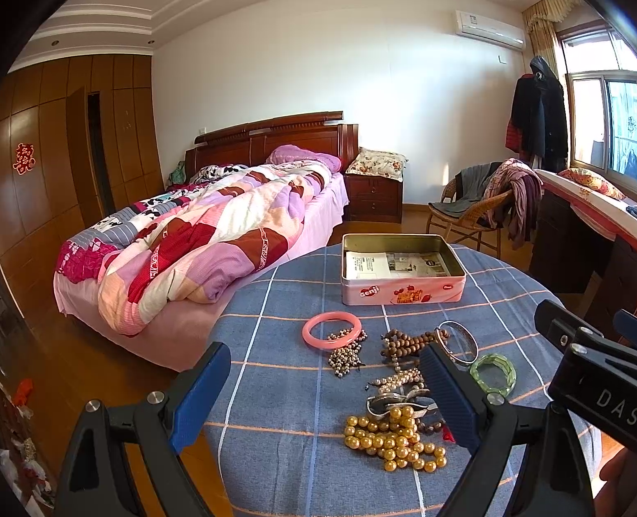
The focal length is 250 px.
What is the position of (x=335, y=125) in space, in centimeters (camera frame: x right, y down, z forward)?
(15.9, -129.5, 220.7)

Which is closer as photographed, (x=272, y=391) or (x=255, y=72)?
(x=272, y=391)

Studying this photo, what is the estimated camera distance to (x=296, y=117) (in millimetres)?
2294

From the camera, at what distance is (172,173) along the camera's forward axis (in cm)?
276.6

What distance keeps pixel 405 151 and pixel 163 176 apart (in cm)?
320.7

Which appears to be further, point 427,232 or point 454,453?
point 427,232

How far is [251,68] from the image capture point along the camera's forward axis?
2196 millimetres

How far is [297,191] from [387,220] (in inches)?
52.54

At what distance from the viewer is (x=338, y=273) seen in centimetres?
45.8

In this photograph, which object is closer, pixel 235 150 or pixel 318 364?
pixel 318 364

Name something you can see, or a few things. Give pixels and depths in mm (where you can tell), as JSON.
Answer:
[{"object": "blue checked cloth", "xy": [288, 393], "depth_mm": 244}, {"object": "pink bangle", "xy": [332, 325]}, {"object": "green bangle", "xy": [492, 373]}, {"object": "open pink tin box", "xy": [402, 275]}, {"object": "bed", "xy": [206, 238]}]

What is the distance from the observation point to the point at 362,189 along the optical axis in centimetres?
223.8

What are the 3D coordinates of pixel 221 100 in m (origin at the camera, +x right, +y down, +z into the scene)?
(-1.163, -1.899, 2.435)

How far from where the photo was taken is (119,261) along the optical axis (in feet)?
2.583

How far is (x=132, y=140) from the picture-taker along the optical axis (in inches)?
93.94

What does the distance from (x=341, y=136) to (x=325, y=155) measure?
31.6 centimetres

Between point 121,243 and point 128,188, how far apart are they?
2.260 m

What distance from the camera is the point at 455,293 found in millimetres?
353
